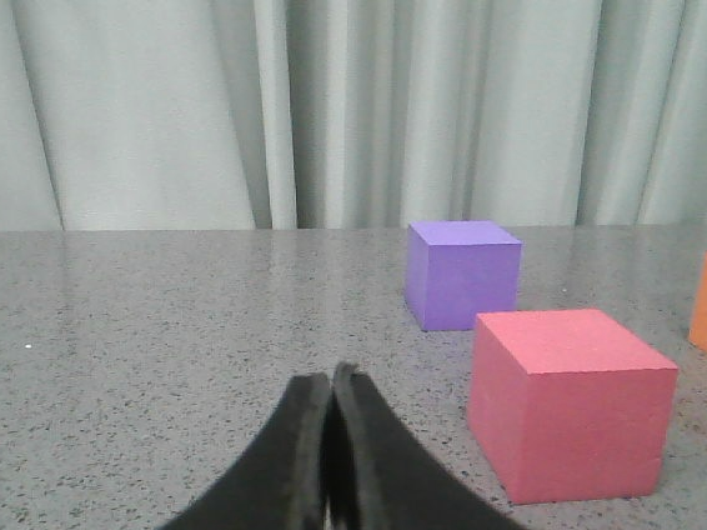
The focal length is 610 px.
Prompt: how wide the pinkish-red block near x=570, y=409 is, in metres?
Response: About 0.086 m

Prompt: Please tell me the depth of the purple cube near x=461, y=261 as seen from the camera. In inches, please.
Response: About 15.3 in

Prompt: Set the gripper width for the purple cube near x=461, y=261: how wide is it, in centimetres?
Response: About 7.8 cm

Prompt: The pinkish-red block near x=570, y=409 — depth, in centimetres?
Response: About 23.5 cm

